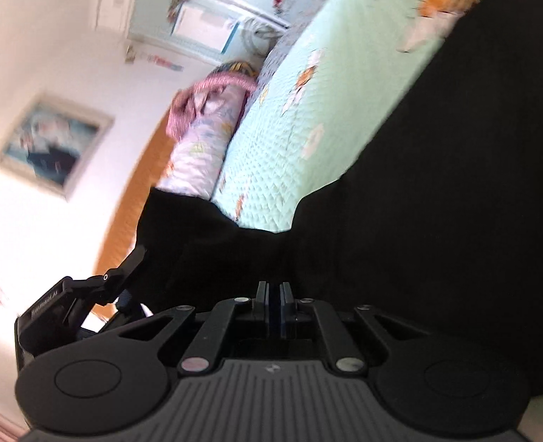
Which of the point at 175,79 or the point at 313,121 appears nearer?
the point at 313,121

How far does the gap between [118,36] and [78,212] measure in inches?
79.98

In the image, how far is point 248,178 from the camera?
2.276 feet

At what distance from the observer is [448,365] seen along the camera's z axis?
48mm

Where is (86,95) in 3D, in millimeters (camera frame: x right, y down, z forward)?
(-1583, -1081, 1660)

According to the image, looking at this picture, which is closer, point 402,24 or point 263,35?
point 402,24

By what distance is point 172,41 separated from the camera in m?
2.181

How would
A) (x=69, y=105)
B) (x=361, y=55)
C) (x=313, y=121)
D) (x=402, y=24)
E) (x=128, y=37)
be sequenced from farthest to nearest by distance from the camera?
(x=128, y=37), (x=69, y=105), (x=313, y=121), (x=361, y=55), (x=402, y=24)

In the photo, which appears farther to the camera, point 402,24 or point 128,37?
point 128,37

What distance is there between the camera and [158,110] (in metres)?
1.933

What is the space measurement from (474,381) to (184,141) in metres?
1.421

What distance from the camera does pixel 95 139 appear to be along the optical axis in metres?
1.618

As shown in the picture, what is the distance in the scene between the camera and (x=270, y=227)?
42.2cm

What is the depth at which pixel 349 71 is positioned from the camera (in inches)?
13.74

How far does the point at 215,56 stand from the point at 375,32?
260.3 centimetres

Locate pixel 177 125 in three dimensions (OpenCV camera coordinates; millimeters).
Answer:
(-497, -507, 1279)

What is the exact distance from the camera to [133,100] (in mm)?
1857

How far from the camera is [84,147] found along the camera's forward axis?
5.121 ft

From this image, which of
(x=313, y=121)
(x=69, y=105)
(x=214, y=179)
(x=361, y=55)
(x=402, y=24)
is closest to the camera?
(x=402, y=24)

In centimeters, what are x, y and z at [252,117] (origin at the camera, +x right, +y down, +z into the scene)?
(-8.2, -43.2, 104.5)

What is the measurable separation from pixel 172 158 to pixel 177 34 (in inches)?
72.40

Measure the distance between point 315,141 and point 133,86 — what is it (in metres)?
2.263

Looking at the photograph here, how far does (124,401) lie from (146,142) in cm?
208.1
